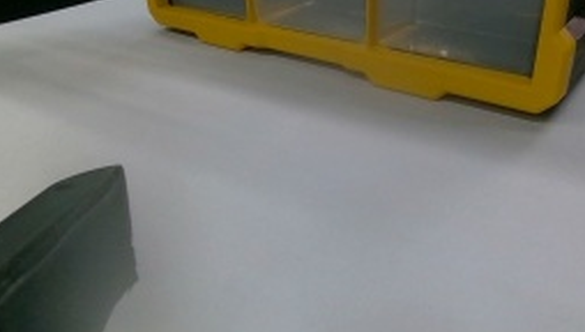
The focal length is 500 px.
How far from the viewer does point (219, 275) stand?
20.9 cm

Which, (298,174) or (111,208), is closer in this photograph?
(111,208)

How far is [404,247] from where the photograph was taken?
0.700 feet

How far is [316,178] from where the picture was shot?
0.865 feet

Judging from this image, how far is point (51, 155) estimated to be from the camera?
1.005 ft

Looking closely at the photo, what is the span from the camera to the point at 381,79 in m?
0.351

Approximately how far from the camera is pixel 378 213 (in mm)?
235

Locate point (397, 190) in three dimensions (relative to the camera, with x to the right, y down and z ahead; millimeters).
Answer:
(53, 12, 249)

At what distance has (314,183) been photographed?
26.0 cm

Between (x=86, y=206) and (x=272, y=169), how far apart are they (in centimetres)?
19.6

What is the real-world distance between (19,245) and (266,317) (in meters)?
0.132

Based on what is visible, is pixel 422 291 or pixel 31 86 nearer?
pixel 422 291

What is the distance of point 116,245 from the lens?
0.292ft

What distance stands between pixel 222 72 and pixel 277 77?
4.7 centimetres

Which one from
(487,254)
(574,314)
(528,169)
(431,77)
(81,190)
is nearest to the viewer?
(81,190)

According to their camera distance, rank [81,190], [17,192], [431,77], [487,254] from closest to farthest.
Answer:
[81,190] → [487,254] → [17,192] → [431,77]

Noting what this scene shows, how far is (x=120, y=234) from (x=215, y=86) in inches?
11.64

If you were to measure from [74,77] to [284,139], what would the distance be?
213mm

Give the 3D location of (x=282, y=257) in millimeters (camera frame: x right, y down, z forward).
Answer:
(-4, 39, 216)

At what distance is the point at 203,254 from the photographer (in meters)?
0.221

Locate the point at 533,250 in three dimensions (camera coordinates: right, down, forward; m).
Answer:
(0.101, 0.035, 0.205)

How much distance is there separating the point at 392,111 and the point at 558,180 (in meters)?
0.113
